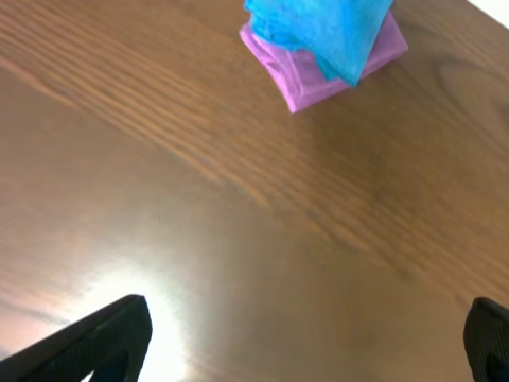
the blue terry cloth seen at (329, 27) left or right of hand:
Right
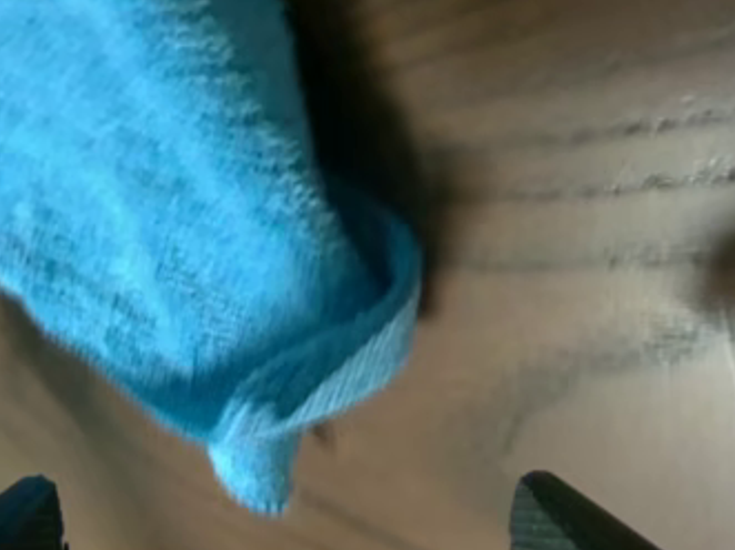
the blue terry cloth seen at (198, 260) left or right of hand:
Left
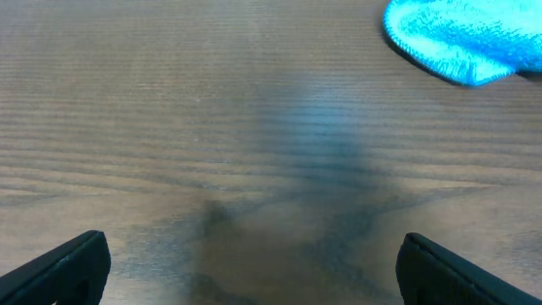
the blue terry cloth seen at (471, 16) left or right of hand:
Right
